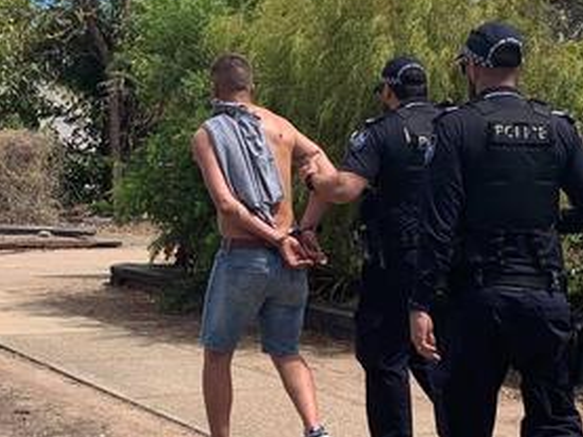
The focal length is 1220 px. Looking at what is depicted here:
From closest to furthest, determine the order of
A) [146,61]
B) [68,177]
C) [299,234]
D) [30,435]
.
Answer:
[299,234] → [30,435] → [146,61] → [68,177]

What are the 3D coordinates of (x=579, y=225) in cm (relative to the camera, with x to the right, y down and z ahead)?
(100, 3, 431)

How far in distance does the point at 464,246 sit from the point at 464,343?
1.06 ft

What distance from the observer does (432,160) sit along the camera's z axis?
13.6ft

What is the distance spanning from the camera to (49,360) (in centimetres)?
883

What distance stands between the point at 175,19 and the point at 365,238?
21.7 ft

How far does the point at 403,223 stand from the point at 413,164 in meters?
0.28

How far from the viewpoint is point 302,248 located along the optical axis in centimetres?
518

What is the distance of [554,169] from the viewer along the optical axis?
13.5 feet

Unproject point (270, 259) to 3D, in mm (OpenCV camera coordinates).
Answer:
(-90, 174, 5198)

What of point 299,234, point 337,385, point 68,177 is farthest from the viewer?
point 68,177

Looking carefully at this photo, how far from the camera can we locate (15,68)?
88.6 ft

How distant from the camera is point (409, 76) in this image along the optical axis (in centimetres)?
554

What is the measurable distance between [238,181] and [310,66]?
188 inches

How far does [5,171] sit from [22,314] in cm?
1094

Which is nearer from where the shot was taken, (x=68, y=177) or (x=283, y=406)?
(x=283, y=406)

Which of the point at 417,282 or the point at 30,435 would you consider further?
the point at 30,435

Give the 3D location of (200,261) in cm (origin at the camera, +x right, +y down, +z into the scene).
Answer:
(-82, 39, 1100)

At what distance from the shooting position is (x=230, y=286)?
205 inches

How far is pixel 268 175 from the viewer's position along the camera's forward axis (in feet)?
17.3

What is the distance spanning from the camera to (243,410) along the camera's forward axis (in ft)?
23.4

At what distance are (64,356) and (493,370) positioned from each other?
5.52 m

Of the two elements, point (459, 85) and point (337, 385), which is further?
point (459, 85)
